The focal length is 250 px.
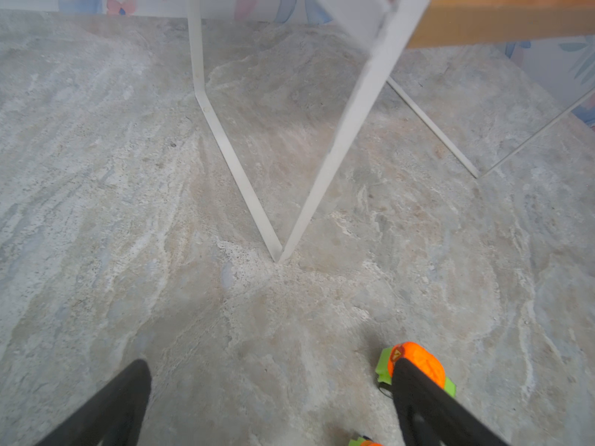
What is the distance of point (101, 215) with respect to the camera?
0.592ft

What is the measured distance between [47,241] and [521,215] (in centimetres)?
47.2

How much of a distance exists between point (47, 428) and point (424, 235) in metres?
0.313

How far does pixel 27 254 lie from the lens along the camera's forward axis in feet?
0.502

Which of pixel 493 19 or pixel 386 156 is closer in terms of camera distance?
pixel 493 19

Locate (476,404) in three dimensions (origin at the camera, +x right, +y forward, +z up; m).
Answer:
(0.131, 0.198, -0.126)

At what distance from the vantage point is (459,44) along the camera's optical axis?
0.098 m

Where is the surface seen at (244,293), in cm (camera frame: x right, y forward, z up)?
(-4.1, 18.5, -5.0)

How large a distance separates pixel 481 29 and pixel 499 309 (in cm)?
23.6

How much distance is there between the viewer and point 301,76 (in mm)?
347

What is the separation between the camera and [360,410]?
171 mm

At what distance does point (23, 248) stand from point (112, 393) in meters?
0.162

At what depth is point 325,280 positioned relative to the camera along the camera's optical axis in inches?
8.27

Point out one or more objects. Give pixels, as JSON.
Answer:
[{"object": "green car", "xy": [422, 361]}]

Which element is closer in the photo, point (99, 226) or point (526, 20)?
point (526, 20)

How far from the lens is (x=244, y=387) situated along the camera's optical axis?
15.7cm

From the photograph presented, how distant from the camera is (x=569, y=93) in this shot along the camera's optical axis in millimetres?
575

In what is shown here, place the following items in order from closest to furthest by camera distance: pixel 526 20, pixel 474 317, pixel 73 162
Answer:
pixel 526 20
pixel 73 162
pixel 474 317
